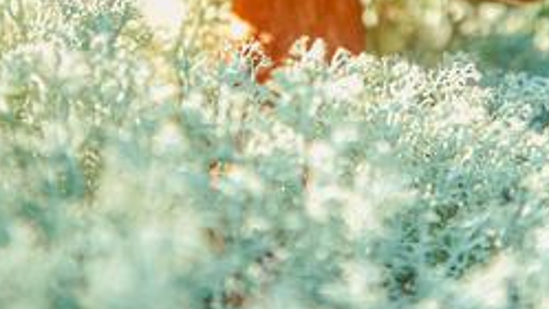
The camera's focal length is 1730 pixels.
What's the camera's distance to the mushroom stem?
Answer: 276 mm
